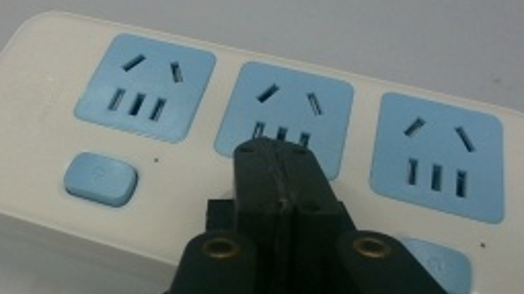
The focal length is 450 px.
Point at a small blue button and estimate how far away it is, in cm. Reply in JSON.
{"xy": [101, 177], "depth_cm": 11.5}
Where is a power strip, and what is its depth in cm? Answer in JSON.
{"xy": [81, 155], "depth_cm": 11.9}
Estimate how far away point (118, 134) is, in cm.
12.4
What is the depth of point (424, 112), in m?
0.13
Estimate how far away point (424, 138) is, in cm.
12.3
